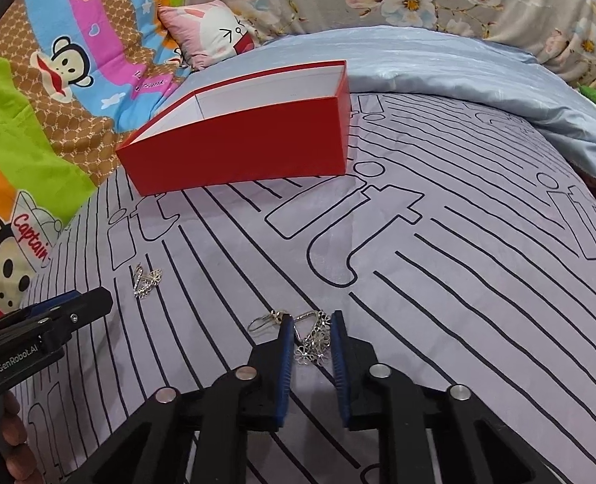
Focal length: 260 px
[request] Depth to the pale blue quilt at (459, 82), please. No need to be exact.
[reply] 28 centimetres.
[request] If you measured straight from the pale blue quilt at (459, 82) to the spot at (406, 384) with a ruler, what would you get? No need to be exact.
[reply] 41 centimetres.
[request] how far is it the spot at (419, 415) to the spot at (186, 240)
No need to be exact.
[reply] 19 centimetres.
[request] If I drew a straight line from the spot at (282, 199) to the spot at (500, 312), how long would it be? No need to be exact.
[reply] 16 centimetres.
